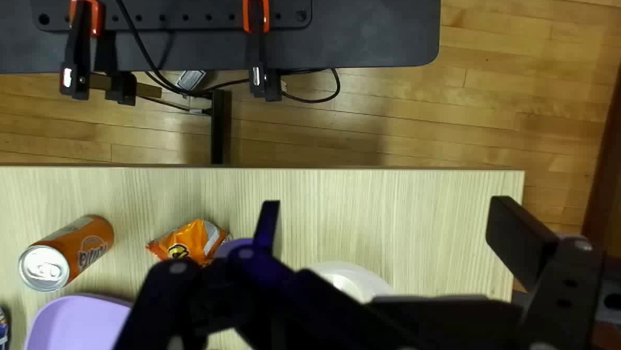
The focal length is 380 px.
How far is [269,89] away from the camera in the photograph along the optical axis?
0.462 metres

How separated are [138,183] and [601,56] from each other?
139.0 centimetres

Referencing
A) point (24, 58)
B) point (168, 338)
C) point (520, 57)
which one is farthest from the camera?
point (520, 57)

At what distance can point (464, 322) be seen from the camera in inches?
3.33

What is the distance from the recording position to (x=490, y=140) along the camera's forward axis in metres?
1.240

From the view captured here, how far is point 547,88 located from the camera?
121.1 centimetres

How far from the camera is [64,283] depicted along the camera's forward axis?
417 mm

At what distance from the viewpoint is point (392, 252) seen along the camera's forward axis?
533mm

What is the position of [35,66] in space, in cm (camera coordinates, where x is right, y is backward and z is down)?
(-31.4, -44.0, -12.5)

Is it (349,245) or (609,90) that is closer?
(349,245)

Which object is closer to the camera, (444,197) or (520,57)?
(444,197)

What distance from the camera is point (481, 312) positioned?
0.088 m

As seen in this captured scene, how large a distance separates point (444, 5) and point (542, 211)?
0.758m

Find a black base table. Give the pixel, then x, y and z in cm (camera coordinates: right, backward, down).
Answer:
(373, 27), at (7.3, -44.2, -17.0)

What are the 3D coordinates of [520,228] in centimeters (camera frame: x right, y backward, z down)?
(7.3, -13.4, 1.9)

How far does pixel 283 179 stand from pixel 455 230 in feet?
0.812

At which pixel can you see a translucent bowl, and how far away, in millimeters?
[364,279], 487 millimeters

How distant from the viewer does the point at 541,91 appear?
3.979 ft

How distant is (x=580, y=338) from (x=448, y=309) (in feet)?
0.083
